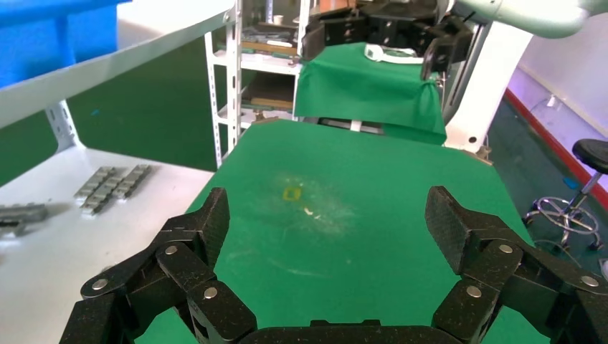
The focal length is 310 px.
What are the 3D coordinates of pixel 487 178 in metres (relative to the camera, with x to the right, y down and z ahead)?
(0.422, 0.005, 0.715)

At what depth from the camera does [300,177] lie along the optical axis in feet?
2.110

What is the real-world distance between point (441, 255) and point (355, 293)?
0.175 metres

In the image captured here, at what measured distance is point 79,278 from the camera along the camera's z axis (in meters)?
0.508

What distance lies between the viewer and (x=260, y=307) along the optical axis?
41.4 centimetres

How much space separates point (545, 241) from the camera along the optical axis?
1.968m

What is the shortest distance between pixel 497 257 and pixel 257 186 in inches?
20.81

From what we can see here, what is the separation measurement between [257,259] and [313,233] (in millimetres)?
106

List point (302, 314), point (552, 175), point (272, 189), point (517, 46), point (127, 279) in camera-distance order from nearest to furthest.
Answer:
point (127, 279) < point (302, 314) < point (272, 189) < point (517, 46) < point (552, 175)

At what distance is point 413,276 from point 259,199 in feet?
0.955

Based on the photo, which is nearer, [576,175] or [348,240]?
[348,240]

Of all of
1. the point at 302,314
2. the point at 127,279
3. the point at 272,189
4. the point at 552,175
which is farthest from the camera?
the point at 552,175

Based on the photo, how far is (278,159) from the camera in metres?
0.683

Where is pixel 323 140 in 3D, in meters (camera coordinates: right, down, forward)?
(0.045, -0.088, 0.766)

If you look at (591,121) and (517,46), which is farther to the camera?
(591,121)

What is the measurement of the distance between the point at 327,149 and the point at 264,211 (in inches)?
10.02

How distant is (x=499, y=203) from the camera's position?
0.648m

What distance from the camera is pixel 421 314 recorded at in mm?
431

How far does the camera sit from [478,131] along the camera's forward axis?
2168 mm

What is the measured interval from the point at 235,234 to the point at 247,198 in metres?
0.089

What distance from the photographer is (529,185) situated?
2563mm

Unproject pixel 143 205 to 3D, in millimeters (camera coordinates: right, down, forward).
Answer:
(-348, 64, 671)

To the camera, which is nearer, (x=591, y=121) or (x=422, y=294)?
(x=422, y=294)
